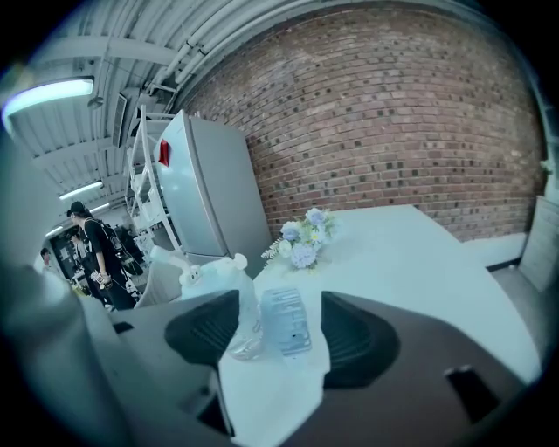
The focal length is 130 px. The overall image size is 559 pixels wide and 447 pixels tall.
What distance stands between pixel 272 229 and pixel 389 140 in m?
1.186

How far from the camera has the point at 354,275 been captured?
280mm

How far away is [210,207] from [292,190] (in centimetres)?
63.8

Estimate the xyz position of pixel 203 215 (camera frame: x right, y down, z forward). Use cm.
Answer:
(-42.2, -6.0, 66.3)

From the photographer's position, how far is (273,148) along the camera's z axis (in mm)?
981

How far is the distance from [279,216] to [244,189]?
406mm

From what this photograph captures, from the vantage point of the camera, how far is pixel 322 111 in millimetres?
725

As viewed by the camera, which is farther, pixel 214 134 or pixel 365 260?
pixel 214 134

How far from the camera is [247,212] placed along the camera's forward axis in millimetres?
951

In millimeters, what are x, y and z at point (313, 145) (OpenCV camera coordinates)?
(239, -585, 851)

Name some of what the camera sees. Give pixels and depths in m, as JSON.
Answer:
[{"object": "fan", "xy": [254, 313], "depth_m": 0.163}]

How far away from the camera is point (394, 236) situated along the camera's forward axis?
1.205ft

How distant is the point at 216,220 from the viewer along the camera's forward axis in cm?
69.8

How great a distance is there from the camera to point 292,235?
0.355 m

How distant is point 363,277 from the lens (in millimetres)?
265

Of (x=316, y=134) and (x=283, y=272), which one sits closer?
(x=283, y=272)

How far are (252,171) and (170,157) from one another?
618mm

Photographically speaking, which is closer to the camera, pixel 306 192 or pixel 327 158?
pixel 327 158
